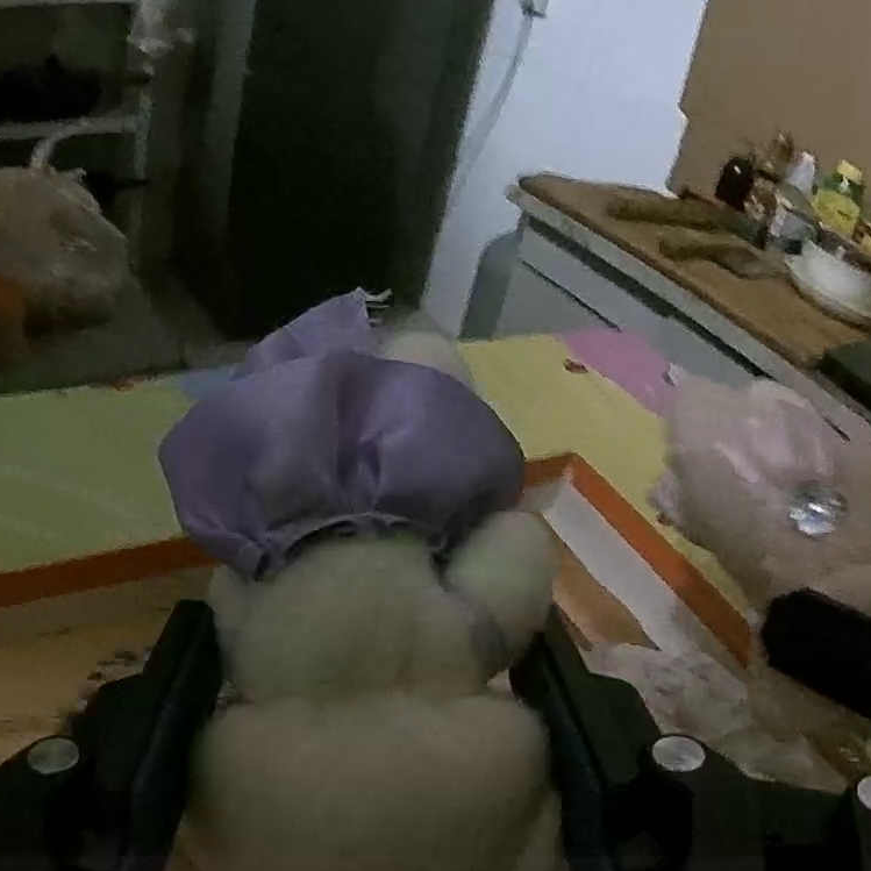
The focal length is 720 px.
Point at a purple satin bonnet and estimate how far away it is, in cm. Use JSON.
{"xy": [342, 469], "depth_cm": 10.4}
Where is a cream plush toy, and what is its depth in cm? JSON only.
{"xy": [377, 783], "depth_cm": 8.0}
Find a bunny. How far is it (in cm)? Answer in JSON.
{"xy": [784, 492], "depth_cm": 15.1}
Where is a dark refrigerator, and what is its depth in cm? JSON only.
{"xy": [354, 85], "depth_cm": 172.3}
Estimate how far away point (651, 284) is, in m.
0.925
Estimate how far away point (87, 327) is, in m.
0.932
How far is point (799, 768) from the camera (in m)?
0.186
